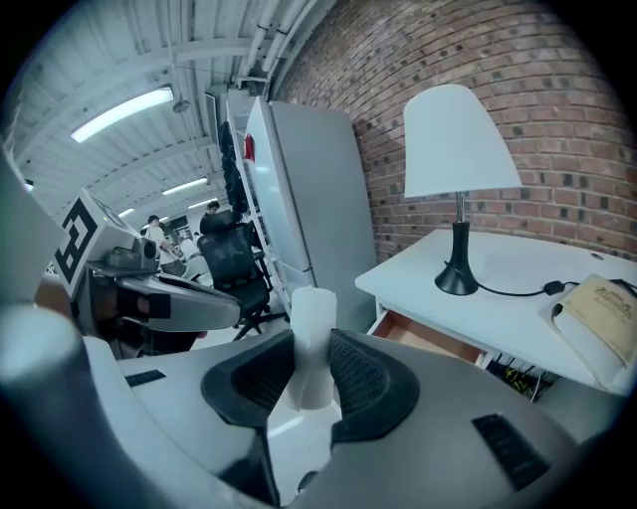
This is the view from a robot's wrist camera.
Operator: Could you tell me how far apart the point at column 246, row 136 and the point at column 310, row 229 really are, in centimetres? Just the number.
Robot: 68.8
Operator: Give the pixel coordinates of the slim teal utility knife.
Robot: slim teal utility knife not visible
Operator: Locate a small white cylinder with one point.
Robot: column 312, row 345
